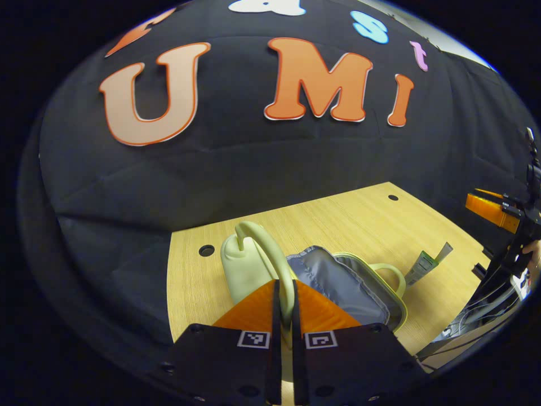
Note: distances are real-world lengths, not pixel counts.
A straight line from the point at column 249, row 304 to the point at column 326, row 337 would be 2.3 in long.
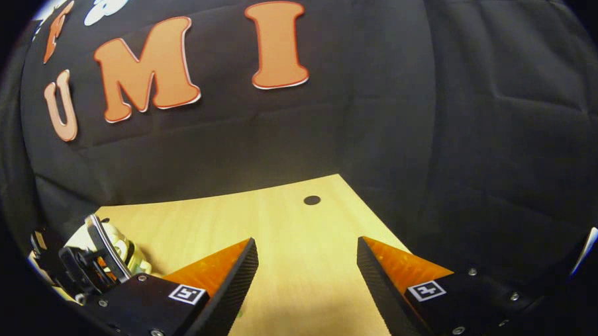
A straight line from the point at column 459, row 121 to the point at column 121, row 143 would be 42.2 in long.
